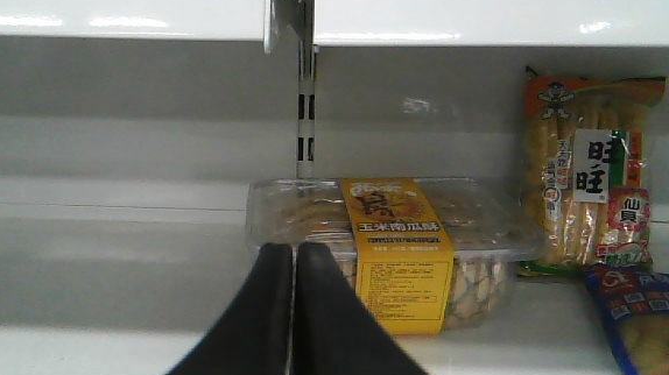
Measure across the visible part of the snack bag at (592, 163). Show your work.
Physical size ≈ 17.7 cm
Edges: (590, 264), (595, 80)
Size in pixels = sqrt((595 - 590)^2 + (264 - 80)^2) = 184 px
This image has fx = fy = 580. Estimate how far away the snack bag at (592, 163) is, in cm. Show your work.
Distance = focal length * physical size / size in pixels = 580 * 17.7 / 184 = 55.8 cm
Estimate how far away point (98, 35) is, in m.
0.250
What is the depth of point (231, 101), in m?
0.632
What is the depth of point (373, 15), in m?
0.223
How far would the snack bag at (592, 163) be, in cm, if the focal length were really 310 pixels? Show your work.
Distance = focal length * physical size / size in pixels = 310 * 17.7 / 184 = 29.8 cm
